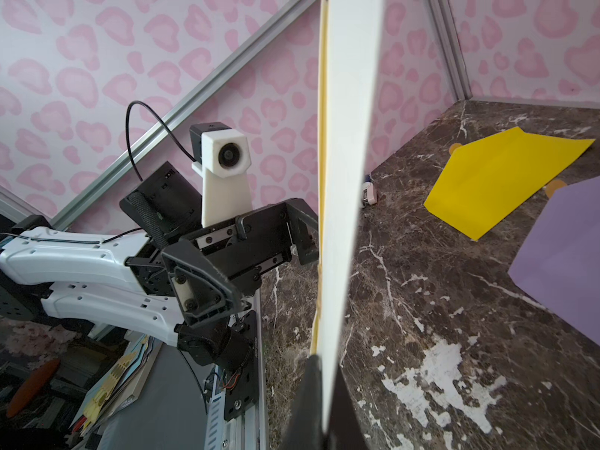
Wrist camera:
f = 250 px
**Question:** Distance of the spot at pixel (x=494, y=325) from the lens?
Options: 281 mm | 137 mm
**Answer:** 281 mm

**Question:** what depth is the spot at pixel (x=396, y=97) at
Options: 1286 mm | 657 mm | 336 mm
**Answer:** 657 mm

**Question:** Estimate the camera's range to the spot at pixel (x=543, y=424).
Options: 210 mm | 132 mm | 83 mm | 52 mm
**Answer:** 210 mm

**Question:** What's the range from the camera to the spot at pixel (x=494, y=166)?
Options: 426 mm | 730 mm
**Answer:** 426 mm

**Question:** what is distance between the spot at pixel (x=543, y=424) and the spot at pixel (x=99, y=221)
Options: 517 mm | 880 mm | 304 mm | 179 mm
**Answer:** 880 mm

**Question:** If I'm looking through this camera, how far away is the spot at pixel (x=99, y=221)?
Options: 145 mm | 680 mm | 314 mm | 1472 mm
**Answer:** 680 mm

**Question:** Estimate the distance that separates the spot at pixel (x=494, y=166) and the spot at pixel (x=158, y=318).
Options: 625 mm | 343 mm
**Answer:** 625 mm

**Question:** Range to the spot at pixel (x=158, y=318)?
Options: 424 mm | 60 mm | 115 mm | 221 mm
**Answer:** 424 mm

